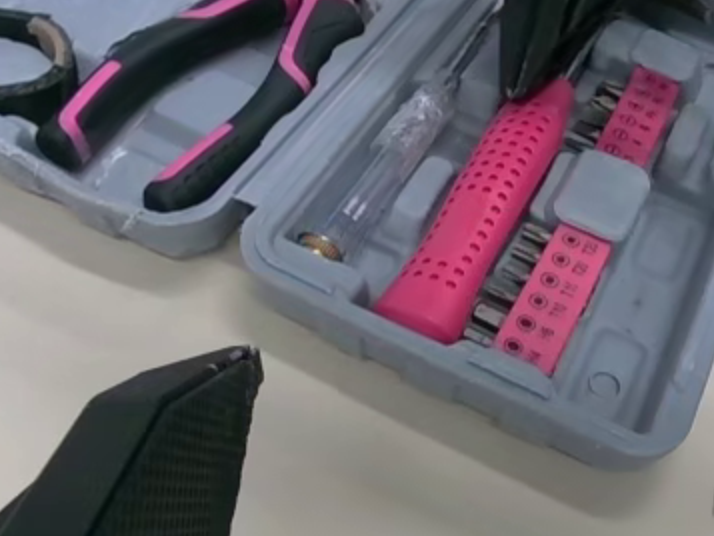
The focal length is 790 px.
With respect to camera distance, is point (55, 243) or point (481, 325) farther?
point (55, 243)

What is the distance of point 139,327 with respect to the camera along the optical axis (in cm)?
21.0

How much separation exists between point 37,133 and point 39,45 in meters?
0.043

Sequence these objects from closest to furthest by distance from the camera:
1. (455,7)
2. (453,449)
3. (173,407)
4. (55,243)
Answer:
(173,407)
(453,449)
(55,243)
(455,7)

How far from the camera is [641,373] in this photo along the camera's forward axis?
0.192 meters

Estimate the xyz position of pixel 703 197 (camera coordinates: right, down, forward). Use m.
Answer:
(0.104, -0.021, 0.225)

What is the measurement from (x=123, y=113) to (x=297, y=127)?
0.051 meters

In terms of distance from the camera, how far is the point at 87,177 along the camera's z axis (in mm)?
227

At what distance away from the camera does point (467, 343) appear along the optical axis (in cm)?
18.4

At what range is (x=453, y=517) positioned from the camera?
0.585 feet

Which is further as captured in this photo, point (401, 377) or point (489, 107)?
point (489, 107)

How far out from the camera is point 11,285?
0.218 m

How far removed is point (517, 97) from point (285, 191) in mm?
74

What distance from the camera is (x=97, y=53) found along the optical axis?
0.256 metres

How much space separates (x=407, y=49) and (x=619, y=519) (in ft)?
0.506

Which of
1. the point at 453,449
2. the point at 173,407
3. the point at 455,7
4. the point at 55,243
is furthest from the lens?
the point at 455,7

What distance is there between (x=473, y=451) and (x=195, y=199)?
0.099 m

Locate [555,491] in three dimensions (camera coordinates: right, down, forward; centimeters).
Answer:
(4.7, 5.4, 18.1)

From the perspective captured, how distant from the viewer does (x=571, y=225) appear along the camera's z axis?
0.208 m

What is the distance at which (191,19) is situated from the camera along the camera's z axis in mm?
252

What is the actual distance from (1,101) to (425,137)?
0.386 feet

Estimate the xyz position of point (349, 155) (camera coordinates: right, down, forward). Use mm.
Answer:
(-2, -31, 224)
